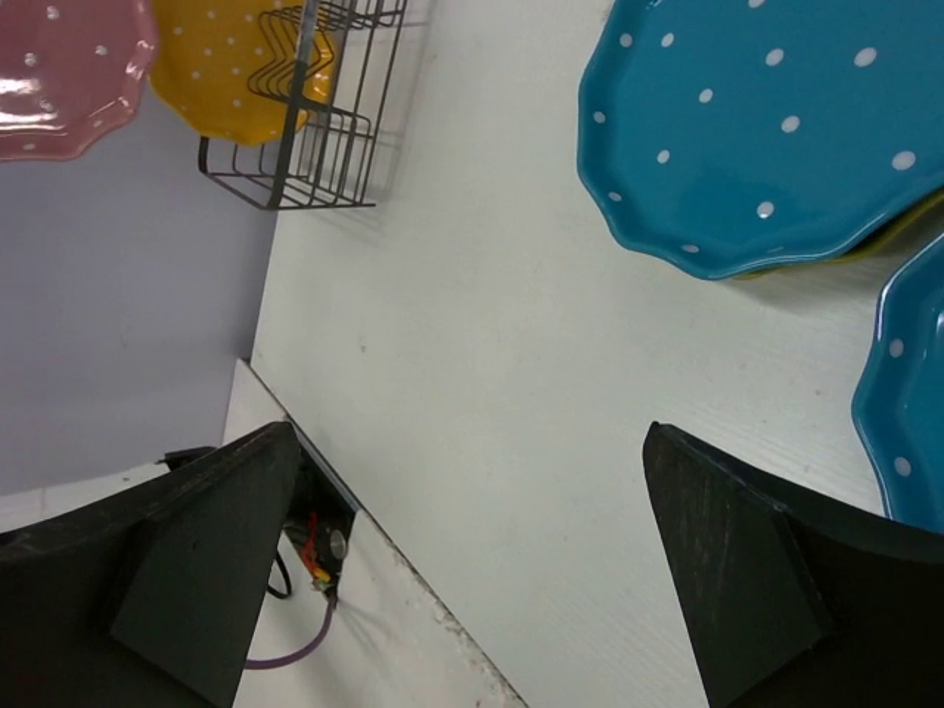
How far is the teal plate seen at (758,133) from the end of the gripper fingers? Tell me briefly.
Around 20.6 cm, I'd say.

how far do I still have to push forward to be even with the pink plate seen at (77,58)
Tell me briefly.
Roughly 31.7 cm.

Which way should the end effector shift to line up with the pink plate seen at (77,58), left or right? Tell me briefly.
Left, judging by the image.

